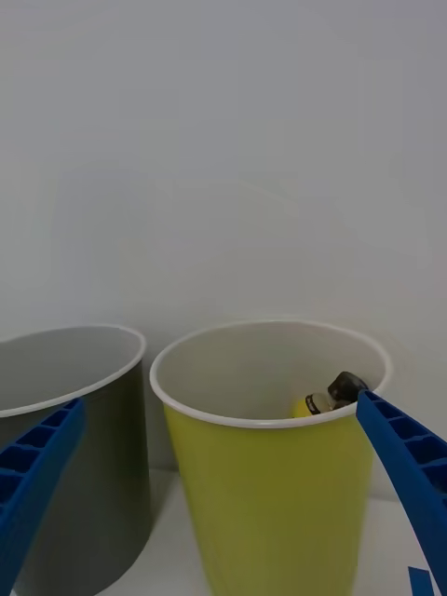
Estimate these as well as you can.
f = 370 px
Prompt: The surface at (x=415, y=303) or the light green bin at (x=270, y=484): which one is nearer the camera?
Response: light green bin at (x=270, y=484)

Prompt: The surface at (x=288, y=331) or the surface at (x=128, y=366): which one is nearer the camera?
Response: surface at (x=128, y=366)

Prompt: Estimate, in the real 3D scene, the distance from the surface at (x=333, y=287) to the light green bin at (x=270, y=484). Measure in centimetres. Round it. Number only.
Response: 22

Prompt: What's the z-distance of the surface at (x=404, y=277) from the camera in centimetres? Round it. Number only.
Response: 38

